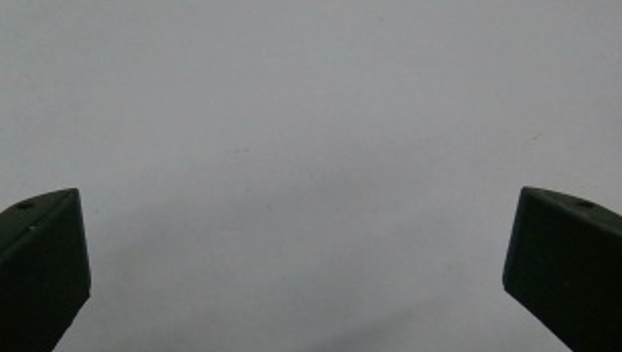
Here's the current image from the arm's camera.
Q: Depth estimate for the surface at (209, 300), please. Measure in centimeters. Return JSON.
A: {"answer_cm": 12.3}
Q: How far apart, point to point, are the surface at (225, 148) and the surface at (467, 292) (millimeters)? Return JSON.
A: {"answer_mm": 89}
